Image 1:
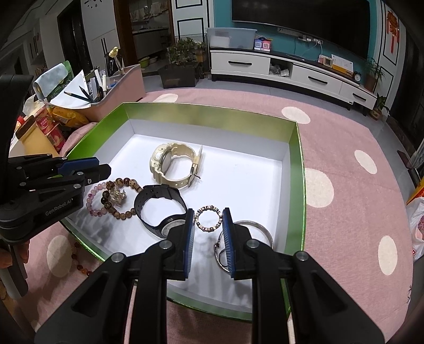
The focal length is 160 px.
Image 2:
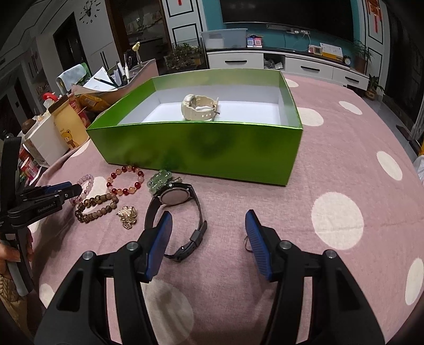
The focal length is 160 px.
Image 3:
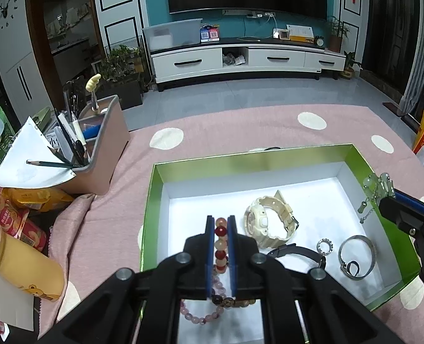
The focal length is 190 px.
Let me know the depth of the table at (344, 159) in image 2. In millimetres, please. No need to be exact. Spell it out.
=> One hundred seventy-five millimetres
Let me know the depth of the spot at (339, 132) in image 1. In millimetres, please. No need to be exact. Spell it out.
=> Two hundred eighty-six millimetres
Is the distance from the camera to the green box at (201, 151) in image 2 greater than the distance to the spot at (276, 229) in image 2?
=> Yes
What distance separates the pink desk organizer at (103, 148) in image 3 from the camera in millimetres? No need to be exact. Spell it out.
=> Two hundred eighty-eight millimetres
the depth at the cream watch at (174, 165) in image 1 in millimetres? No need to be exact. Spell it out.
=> Two hundred thirty-four millimetres
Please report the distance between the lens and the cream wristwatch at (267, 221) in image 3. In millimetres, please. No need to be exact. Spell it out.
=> One hundred ninety-five millimetres
